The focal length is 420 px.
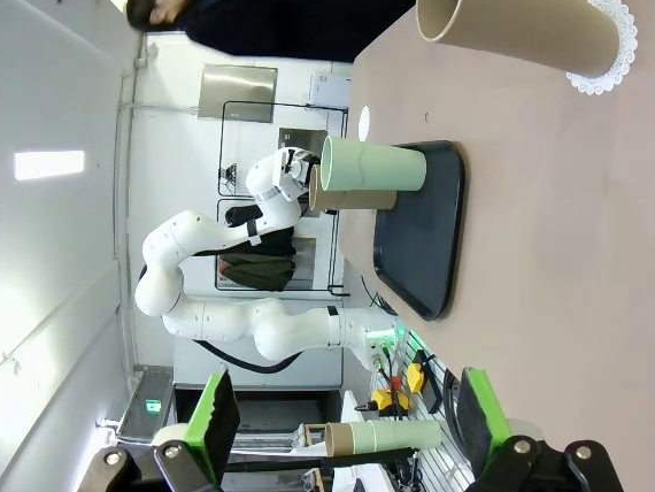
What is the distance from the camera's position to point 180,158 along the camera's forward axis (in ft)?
12.567

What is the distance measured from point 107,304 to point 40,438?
1.456 metres

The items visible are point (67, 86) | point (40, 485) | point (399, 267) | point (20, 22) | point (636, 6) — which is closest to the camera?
point (636, 6)

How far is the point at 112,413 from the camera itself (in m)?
3.348

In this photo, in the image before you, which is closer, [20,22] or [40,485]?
[20,22]

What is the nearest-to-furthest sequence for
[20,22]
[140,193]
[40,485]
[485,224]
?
[485,224]
[20,22]
[40,485]
[140,193]

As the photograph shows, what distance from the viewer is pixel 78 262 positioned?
2808 mm

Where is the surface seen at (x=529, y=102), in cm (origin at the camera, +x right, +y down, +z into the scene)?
(21.1, -15.2, 38.7)

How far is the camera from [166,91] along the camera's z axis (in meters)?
3.653

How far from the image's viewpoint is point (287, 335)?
102.4 cm

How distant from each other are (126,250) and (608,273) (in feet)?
13.900

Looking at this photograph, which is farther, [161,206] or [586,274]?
[161,206]

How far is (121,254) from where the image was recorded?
12.240ft

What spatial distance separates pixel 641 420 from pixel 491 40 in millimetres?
299

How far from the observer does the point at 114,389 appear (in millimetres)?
3492

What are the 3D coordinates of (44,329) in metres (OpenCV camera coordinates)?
(-1.834, 0.518, 2.224)

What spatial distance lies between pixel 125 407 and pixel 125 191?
2187 mm

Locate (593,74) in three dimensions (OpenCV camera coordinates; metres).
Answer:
(0.222, -0.147, 0.279)

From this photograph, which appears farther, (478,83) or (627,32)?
(478,83)

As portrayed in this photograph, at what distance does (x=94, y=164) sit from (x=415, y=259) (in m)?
3.146

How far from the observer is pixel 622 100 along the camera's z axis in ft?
0.858

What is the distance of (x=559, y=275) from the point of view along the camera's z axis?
344 mm

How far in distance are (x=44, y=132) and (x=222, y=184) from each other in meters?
1.979
